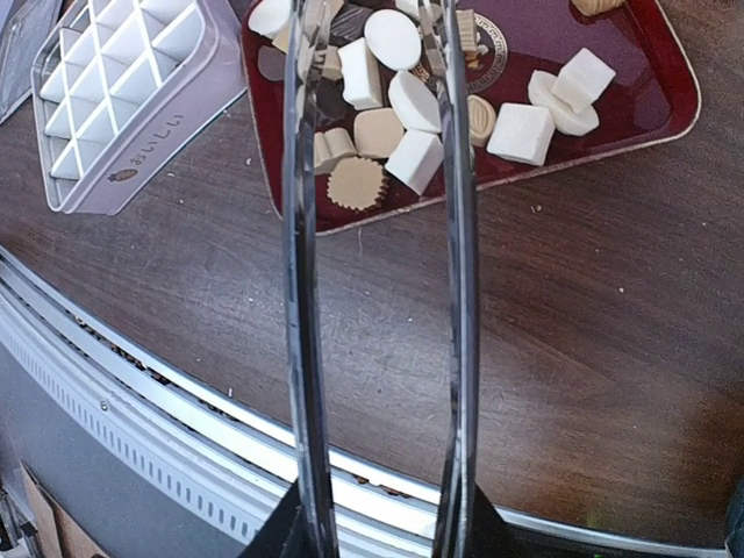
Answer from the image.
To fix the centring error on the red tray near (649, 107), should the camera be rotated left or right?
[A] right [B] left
[A] right
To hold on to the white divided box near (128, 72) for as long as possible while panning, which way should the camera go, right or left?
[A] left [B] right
[A] left
